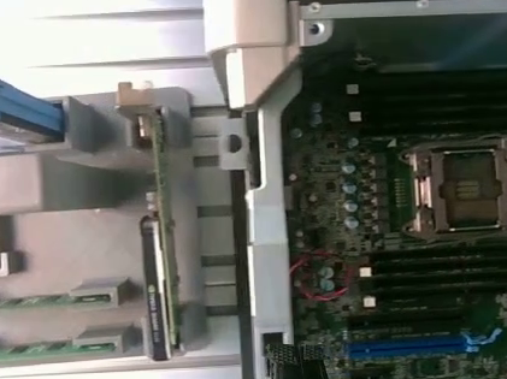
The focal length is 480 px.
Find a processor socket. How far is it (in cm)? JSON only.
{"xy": [469, 183], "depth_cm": 36.2}
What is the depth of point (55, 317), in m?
0.365
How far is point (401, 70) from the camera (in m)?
0.358
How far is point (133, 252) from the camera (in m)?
0.367
